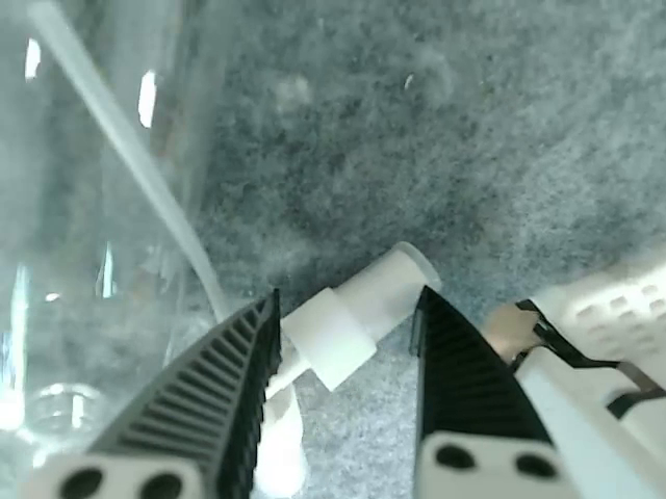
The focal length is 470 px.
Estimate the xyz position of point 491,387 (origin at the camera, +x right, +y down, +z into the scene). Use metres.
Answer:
(0.032, 0.026, 0.094)

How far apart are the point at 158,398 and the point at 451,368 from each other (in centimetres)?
6.0

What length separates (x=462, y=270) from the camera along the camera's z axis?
0.526ft

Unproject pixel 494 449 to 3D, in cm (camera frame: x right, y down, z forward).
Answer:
(2.7, 3.2, 7.7)

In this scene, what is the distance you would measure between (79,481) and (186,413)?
21mm

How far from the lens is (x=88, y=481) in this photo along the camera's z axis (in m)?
0.072

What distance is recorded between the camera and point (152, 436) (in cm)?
8.4

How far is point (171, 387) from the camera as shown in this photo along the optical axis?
0.095 metres

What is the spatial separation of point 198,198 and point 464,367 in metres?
0.081

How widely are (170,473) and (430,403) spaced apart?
0.047m

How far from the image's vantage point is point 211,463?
3.13 inches

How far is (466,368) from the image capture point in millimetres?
100

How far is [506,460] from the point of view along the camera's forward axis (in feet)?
0.246

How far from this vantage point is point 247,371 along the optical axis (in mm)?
102

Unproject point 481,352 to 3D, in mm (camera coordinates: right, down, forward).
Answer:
(33, 22, 105)

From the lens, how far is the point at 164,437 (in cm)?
8.4
